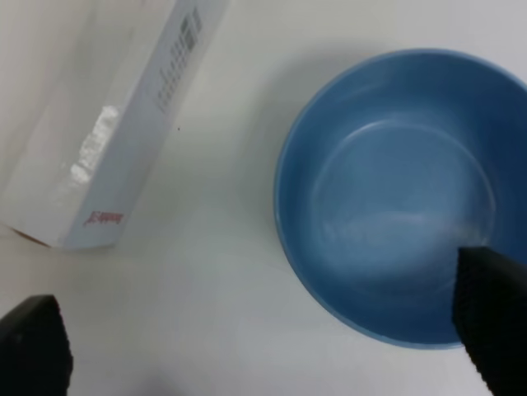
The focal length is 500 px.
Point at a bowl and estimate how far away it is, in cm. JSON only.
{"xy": [396, 199], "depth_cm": 25.2}
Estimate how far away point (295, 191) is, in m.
0.243
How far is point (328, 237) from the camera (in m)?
0.251
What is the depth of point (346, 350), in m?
0.243
